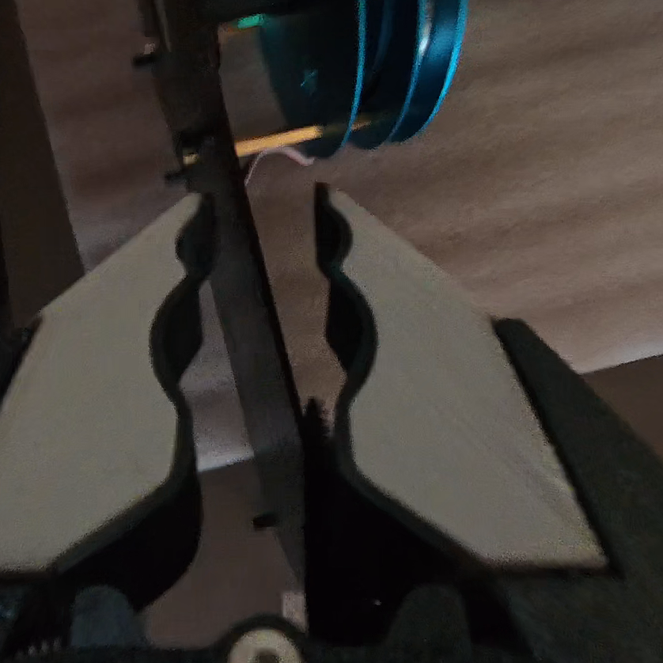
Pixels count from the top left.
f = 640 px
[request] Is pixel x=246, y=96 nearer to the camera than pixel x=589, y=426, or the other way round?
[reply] Pixel x=589, y=426.
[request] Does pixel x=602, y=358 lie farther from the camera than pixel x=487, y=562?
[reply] Yes.
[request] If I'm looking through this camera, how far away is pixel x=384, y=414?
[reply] 3.2 in.
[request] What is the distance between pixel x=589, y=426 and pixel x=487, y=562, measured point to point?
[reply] 1.0 in.
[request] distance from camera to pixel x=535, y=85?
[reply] 10.6 in.
